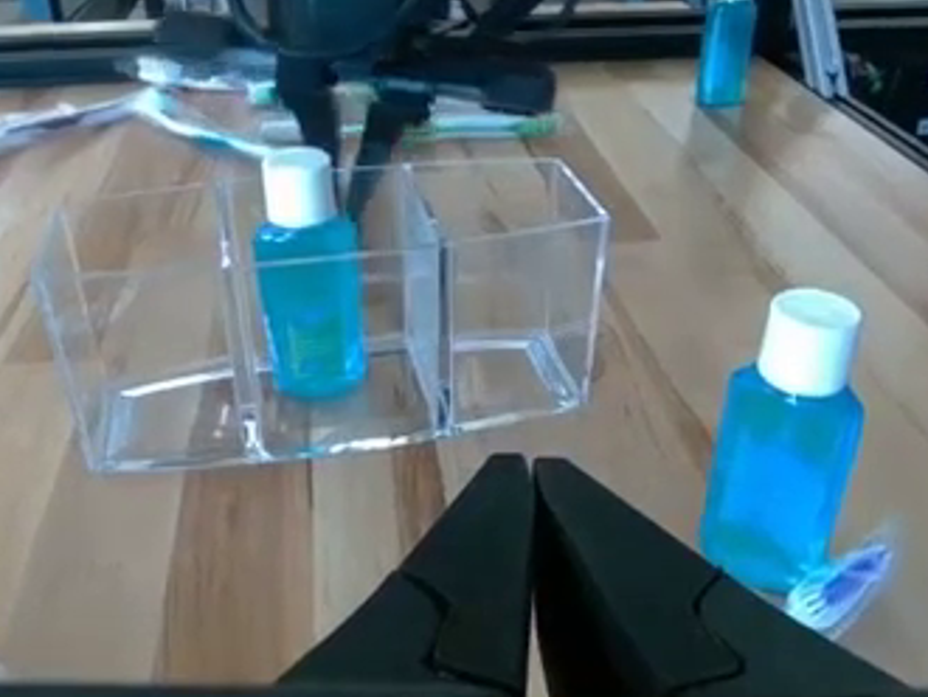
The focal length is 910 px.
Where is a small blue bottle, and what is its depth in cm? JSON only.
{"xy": [726, 49], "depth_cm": 70.5}
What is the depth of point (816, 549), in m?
0.280
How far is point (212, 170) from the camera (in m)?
0.602
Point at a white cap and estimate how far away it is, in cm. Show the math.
Location: (814, 318)
Edges: (795, 395), (821, 291)
Apparent size = sqrt((821 - 795)^2 + (395 - 291)^2) = 107 px
Physical size ≈ 3.0 cm
Depth = focal length * physical size / apparent size = 910 * 3.0 / 107 = 25.5 cm
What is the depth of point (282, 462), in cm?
35.3
